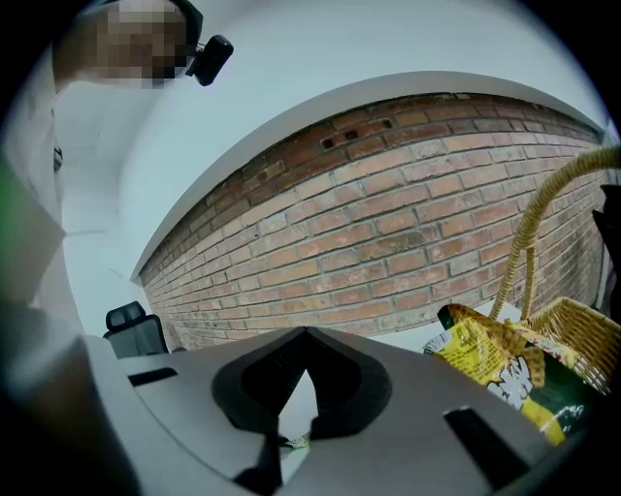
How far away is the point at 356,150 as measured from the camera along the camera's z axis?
0.365 metres

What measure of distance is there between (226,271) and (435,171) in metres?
0.815

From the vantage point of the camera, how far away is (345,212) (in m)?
0.402

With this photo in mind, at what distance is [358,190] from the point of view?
1.254 feet

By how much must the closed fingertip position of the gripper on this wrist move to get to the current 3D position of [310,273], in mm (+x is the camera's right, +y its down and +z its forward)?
(10, 10, 353)

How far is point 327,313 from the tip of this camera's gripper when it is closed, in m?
0.386

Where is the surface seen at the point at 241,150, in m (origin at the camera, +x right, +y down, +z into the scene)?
(-0.200, -0.305, 0.359)

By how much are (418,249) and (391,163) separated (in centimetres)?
25.2

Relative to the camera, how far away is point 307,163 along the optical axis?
41.4 centimetres

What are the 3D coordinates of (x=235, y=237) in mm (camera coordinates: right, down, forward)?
(-287, -63, 538)

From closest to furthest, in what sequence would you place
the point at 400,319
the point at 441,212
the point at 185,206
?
the point at 441,212 < the point at 400,319 < the point at 185,206

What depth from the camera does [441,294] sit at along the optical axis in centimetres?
34.0

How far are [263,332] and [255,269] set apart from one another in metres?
0.275

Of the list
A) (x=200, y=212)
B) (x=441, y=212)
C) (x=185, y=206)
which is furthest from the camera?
(x=200, y=212)

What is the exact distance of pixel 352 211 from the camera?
39.6 centimetres

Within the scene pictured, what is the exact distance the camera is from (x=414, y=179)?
32.9 cm

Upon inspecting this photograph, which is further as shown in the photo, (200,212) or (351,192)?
(200,212)

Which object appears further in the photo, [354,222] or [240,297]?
[240,297]

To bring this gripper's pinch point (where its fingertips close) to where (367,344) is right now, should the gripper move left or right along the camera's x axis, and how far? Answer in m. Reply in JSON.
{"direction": "right", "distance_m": 0.042}

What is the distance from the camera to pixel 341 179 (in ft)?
1.287

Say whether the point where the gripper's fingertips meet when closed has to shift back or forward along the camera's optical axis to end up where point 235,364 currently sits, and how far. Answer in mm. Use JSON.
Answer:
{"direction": "back", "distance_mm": 54}

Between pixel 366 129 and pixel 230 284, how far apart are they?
750mm

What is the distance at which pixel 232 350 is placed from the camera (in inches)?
2.57

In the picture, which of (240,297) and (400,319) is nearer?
(400,319)

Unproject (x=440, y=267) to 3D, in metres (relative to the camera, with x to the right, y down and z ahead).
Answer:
(0.372, 0.040, 0.336)

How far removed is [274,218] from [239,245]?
0.609 ft

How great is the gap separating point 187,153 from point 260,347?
686 mm
